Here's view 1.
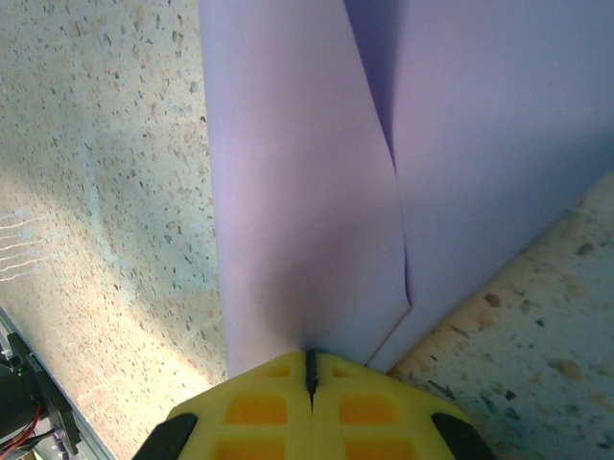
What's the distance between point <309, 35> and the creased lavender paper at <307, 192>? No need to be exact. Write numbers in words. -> Three centimetres.
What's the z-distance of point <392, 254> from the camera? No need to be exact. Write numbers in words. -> Seven centimetres.
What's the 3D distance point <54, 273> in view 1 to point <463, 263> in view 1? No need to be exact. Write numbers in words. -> Twenty-eight centimetres.
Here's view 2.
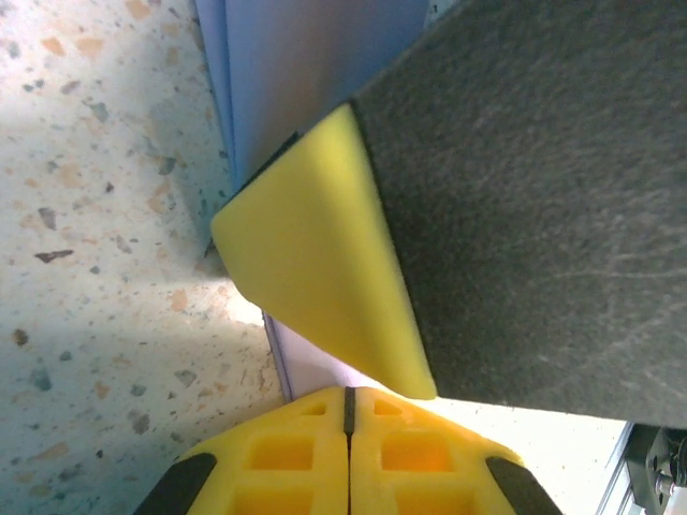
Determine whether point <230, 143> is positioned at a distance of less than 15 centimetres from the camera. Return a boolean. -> True
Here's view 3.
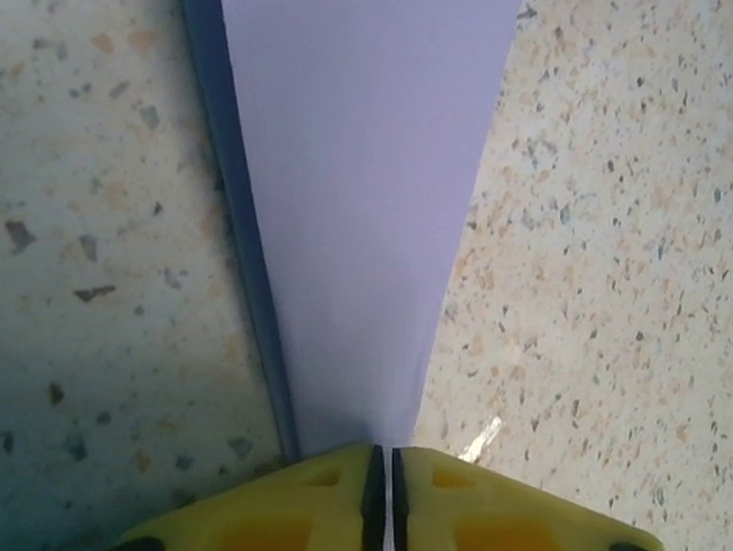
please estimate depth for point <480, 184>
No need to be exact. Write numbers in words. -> Ten centimetres.
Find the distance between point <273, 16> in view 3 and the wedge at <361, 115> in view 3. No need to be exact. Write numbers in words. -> Two centimetres.
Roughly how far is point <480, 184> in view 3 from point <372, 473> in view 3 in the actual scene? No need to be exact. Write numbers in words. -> Five centimetres.
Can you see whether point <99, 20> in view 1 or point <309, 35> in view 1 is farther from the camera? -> Point <99, 20> in view 1.
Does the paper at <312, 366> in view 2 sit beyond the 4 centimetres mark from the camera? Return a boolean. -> True
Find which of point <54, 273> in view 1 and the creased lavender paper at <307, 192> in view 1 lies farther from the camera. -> Point <54, 273> in view 1.
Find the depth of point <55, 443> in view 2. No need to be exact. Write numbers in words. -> Six centimetres.
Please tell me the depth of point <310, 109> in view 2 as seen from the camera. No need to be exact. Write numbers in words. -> Eight centimetres.
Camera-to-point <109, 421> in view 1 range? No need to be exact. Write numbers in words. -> Twenty-eight centimetres.
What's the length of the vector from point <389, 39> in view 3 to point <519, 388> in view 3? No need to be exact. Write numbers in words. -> Seven centimetres.
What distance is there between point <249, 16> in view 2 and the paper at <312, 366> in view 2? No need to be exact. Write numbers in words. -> Seven centimetres.
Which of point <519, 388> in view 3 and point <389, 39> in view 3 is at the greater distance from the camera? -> Point <519, 388> in view 3.
